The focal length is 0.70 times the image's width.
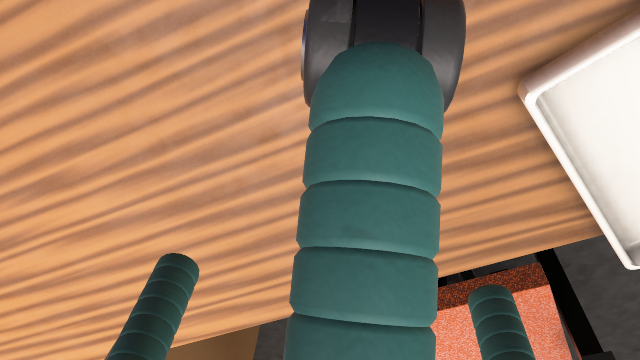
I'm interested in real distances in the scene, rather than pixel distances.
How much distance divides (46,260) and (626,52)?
575 mm

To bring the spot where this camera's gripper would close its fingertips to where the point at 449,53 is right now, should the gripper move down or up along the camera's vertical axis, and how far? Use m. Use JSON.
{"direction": "up", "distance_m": 0.021}

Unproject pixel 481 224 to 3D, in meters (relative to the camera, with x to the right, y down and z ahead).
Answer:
(0.151, 0.042, 0.425)

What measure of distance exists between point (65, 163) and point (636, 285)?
1705 mm

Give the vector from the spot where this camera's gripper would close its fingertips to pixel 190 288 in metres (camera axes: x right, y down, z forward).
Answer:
(-0.046, 0.025, 0.009)

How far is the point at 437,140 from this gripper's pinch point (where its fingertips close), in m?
0.088

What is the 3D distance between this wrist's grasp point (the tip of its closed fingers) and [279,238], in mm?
331

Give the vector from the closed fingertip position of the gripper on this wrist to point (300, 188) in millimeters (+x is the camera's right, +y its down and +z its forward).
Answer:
(-24, -1, 285)

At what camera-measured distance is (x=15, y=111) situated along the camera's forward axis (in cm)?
39.0

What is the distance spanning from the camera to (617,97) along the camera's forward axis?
1.114ft

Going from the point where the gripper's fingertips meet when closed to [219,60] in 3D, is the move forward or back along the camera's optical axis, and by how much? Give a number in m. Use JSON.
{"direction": "forward", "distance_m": 0.219}

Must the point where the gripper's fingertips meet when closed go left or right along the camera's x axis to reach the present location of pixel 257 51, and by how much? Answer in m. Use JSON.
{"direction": "left", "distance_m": 0.053}

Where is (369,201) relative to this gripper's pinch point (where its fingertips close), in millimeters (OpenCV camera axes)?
(-2, -7, -92)

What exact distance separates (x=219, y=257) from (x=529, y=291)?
0.645 metres

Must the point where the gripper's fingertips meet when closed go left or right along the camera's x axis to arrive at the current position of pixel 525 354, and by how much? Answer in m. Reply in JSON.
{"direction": "right", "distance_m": 0.049}

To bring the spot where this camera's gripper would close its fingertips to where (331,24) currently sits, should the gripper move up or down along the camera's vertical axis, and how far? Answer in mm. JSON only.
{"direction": "up", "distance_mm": 24}

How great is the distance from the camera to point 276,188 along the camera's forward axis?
418 mm

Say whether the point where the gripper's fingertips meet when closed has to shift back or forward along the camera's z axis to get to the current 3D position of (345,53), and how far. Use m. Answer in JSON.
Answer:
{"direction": "back", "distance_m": 0.086}

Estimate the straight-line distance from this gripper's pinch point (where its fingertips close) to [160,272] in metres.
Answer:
0.058

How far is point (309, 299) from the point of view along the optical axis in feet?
0.128
